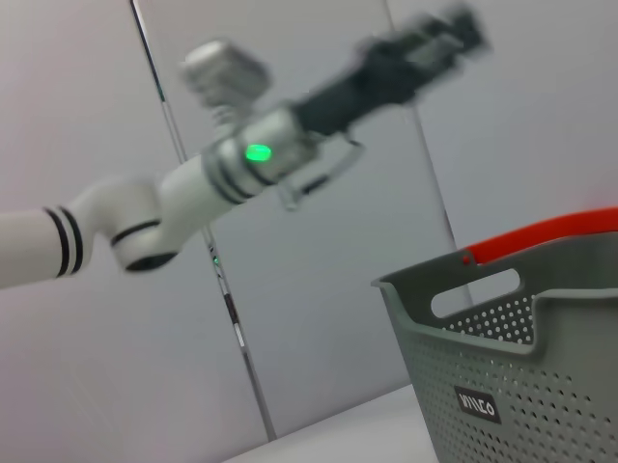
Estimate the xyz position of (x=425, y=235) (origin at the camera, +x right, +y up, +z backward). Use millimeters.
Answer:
(171, -3, -908)

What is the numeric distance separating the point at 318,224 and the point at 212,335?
0.22 metres

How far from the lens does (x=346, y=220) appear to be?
87.7cm

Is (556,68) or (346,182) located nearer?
(556,68)

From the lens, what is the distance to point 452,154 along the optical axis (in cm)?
85.6

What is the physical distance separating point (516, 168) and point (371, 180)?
0.728 feet

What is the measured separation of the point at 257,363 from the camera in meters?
0.84

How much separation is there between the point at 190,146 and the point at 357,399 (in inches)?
17.46

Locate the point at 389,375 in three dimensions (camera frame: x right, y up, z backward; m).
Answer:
(0.113, -0.215, -0.888)

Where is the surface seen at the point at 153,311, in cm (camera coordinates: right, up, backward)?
(-22.3, -10.6, -80.7)

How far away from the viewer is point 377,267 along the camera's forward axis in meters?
0.89

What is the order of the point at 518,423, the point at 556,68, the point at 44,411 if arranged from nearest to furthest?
the point at 518,423 → the point at 556,68 → the point at 44,411

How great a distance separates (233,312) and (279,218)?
0.493ft

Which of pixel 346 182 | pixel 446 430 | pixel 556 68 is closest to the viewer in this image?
pixel 446 430

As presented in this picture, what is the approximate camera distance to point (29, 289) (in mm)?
770

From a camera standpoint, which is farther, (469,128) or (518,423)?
(469,128)

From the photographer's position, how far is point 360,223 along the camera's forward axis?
34.74 inches

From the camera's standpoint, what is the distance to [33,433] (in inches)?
30.27

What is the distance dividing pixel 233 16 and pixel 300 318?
0.45m

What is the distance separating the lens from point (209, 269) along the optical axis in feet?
2.71

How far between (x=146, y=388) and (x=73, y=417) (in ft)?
0.32

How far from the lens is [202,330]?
32.39 inches

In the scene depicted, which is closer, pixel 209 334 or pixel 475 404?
pixel 475 404
